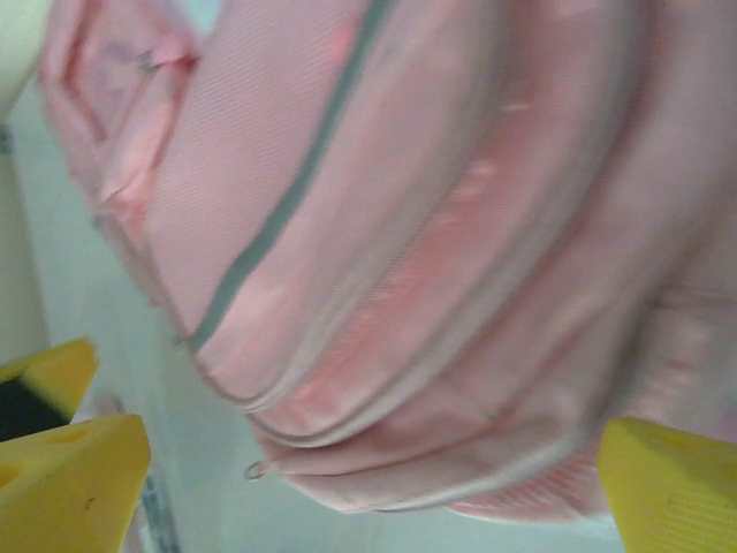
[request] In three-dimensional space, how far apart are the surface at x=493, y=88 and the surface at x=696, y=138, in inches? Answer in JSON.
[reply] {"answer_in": 2.1}
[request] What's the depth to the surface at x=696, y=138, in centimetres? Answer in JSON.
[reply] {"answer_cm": 11.6}
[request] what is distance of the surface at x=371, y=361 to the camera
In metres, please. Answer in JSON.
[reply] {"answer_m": 0.178}
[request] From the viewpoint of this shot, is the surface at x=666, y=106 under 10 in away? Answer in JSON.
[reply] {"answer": true}
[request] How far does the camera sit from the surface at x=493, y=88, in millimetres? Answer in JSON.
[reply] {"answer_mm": 133}
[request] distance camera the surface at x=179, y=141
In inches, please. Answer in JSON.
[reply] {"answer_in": 9.0}
